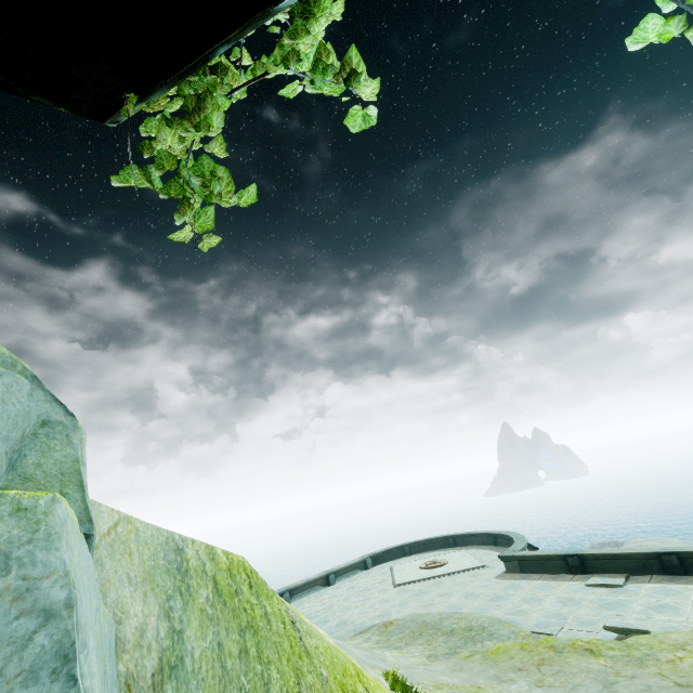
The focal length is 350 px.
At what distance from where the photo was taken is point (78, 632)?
1.79 m

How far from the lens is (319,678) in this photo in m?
4.48

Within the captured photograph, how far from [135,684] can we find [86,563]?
1.64m

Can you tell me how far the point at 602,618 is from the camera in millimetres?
11562

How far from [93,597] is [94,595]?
2.4 inches

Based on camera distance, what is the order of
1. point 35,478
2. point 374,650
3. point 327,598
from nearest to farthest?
1. point 35,478
2. point 374,650
3. point 327,598

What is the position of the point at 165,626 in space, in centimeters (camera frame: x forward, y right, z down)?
(370, -194, 299)

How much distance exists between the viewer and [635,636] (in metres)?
9.45

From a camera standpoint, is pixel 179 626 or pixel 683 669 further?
pixel 683 669

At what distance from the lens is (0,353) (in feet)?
11.2

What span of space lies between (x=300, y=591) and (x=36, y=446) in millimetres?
24870

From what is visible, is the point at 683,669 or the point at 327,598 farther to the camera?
the point at 327,598

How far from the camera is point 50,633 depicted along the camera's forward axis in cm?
165

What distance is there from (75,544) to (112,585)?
2.17 m

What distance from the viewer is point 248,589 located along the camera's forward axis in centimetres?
460

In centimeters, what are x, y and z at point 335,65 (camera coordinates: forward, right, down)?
(159, -5, -129)

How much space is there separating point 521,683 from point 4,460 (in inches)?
452

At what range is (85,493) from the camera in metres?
3.21

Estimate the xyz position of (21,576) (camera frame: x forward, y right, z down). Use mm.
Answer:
(1633, -1533, 1084)

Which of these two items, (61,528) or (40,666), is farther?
(61,528)

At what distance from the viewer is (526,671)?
8812mm

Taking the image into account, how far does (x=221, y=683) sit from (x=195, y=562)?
49.4 inches

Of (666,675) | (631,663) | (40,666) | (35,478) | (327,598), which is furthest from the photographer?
(327,598)
